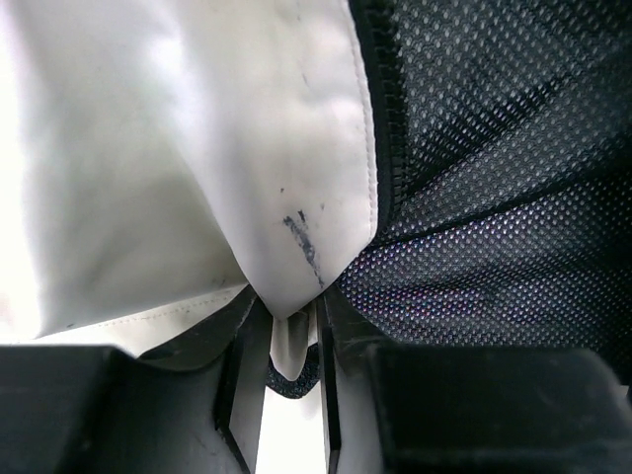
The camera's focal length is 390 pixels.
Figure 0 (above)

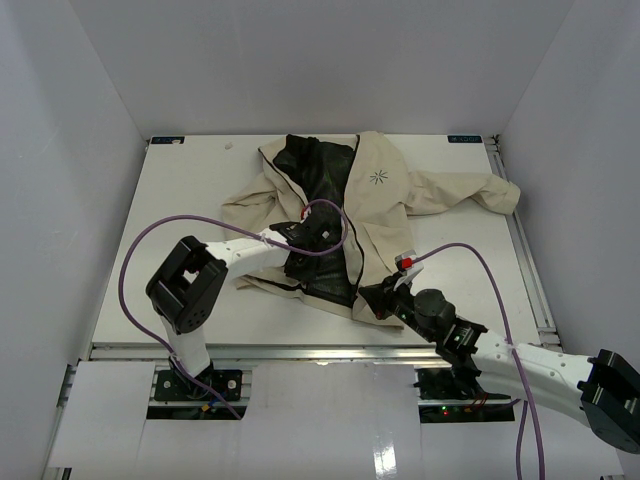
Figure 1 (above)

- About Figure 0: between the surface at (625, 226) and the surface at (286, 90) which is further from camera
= surface at (625, 226)
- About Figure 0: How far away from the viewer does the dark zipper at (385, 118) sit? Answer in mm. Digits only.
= 112
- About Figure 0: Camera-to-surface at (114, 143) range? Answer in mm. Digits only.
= 124
